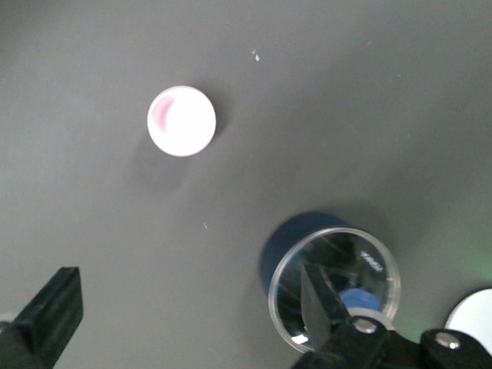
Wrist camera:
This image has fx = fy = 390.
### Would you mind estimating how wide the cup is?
8.7 cm.

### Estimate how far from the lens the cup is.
48.3 cm.

